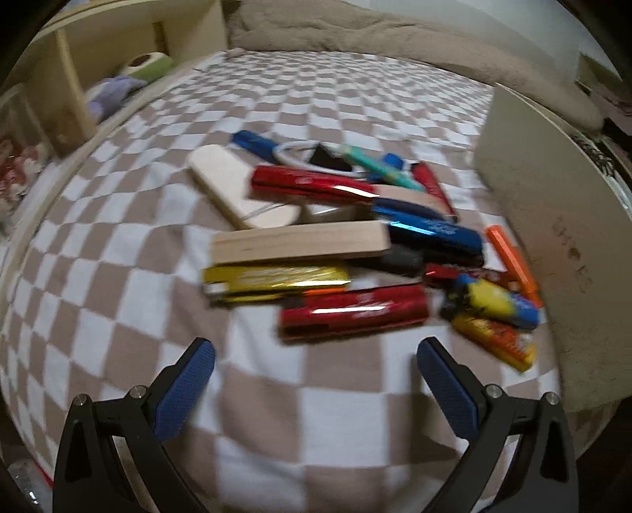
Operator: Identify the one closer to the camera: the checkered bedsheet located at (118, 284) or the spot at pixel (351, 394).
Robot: spot at pixel (351, 394)
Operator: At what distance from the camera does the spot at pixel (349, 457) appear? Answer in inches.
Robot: 3
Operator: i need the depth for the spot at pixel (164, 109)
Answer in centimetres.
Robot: 29
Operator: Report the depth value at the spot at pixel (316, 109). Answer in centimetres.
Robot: 28
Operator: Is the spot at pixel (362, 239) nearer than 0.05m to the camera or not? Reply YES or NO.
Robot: NO
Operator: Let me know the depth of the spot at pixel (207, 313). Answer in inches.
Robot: 5
